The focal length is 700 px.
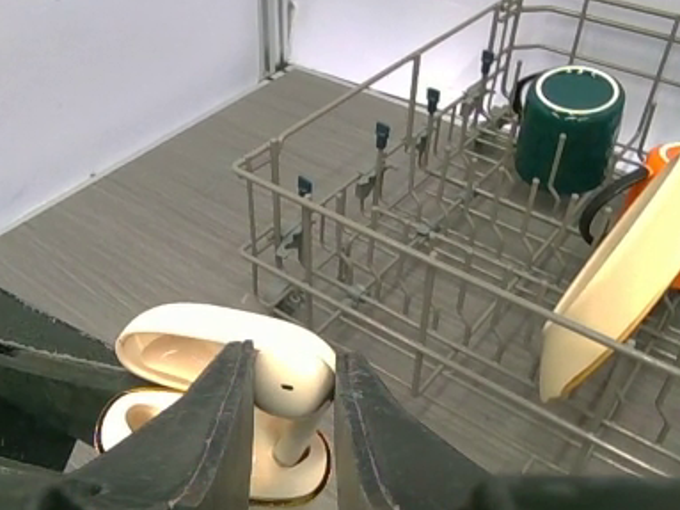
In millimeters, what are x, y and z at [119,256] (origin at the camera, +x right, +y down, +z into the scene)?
(-200, 2, 623)

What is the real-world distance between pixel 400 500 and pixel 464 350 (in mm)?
457

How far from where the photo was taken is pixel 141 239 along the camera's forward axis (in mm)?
644

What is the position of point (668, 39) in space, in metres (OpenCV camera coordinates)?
(0.312, -0.204, 0.683)

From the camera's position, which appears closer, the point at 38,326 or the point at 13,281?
the point at 38,326

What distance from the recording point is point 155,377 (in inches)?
6.22

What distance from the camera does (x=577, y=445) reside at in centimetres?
47.4

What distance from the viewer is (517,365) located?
0.532 m

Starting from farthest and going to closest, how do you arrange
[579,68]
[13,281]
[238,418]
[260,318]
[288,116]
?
[288,116], [579,68], [13,281], [260,318], [238,418]

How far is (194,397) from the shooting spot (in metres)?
0.111

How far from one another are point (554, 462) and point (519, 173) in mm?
301

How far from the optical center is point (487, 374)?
523 mm

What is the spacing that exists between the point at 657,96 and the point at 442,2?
0.257m

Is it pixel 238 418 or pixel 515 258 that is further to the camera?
pixel 515 258

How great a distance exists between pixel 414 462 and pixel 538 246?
1.845 feet

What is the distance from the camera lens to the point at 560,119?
0.599 metres

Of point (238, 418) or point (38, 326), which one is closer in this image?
point (238, 418)

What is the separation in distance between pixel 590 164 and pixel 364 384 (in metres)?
0.560

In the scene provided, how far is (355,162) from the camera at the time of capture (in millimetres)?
750

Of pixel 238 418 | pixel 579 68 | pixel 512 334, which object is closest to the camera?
pixel 238 418

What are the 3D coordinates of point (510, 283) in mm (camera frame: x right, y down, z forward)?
(137, 23, 569)

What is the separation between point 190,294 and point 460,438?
0.834 feet

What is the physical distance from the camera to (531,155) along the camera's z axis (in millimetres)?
641
